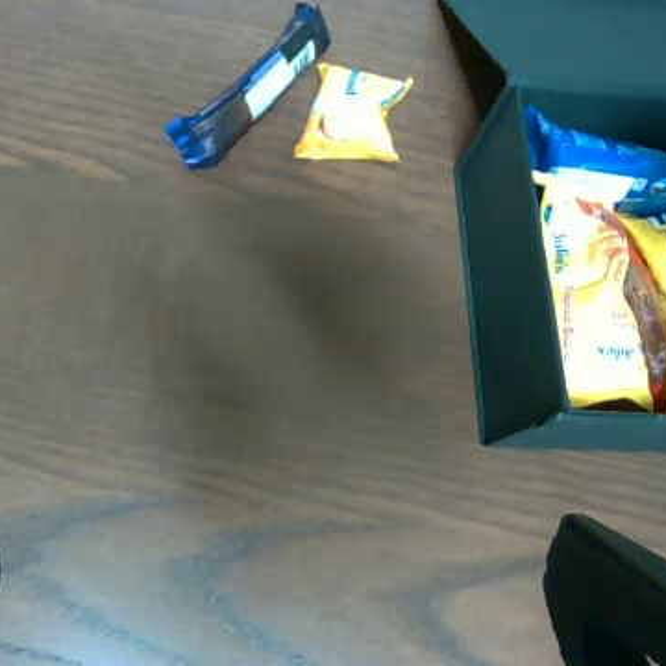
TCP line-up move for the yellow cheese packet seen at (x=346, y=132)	right 48 millimeters / up 22 millimeters
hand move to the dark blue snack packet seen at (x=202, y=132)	left 38 millimeters / up 23 millimeters / forward 299 millimeters
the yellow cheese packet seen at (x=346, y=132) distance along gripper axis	311 millimeters
